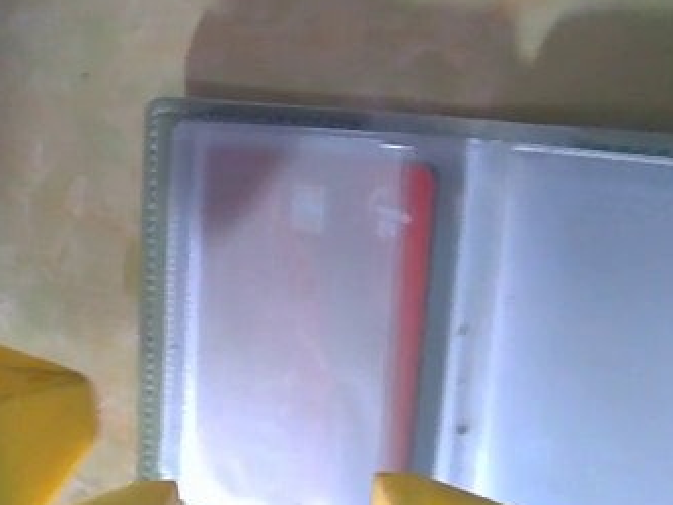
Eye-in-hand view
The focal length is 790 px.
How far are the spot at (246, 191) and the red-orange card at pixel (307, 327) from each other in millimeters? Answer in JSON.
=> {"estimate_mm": 33}
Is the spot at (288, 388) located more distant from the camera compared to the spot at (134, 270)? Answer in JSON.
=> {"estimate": false}
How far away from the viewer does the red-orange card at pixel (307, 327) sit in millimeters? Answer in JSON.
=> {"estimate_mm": 173}
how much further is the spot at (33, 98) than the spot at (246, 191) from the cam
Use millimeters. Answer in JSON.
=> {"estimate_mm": 43}
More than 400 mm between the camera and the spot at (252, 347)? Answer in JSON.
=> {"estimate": false}
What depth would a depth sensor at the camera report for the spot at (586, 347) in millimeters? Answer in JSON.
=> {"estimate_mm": 146}
